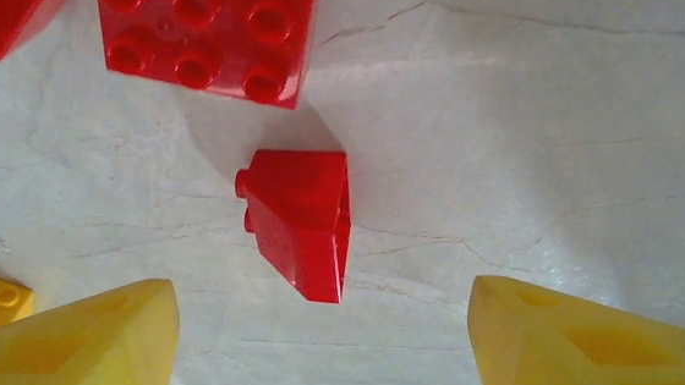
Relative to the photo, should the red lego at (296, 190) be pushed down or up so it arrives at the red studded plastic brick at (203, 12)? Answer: Up.
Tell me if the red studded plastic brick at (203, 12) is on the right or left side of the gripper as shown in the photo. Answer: Left.
